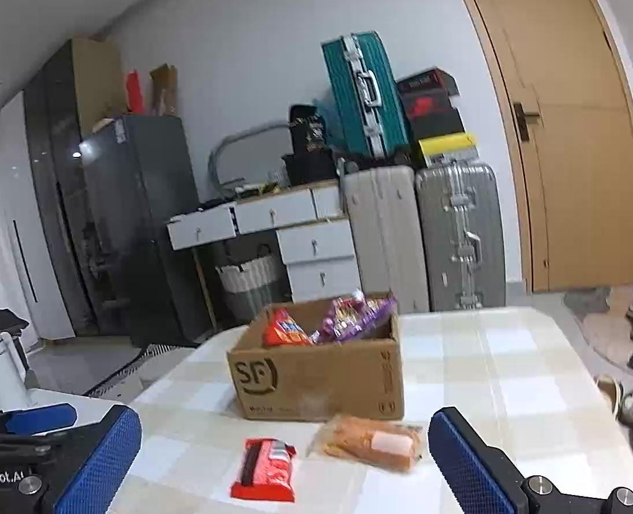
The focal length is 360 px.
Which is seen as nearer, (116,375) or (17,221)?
(116,375)

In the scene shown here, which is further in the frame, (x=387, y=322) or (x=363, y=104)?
(x=363, y=104)

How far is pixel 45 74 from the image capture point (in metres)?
2.28

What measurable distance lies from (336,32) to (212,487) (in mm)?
2704

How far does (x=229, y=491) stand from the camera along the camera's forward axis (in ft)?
1.03

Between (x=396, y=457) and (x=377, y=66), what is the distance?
6.475 feet

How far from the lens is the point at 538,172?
2.00 meters

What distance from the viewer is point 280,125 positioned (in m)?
2.41

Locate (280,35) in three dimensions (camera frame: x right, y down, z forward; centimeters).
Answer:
(-22.6, -171.4, 232.5)

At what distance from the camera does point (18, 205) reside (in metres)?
2.74

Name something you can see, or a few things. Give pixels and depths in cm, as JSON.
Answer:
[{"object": "box", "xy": [318, 375], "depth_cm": 41.7}, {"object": "bread pack", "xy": [370, 441], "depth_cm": 33.7}, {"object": "red pack", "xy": [267, 468], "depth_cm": 32.3}]

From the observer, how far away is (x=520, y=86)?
1.93 m

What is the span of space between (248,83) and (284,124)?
0.50 m

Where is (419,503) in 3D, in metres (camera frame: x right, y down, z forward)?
(0.104, 0.225, 0.265)

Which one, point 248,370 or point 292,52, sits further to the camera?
point 292,52

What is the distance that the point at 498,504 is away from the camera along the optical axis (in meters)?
0.06

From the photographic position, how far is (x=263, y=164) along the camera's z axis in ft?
8.24

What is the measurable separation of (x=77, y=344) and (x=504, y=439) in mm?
3884
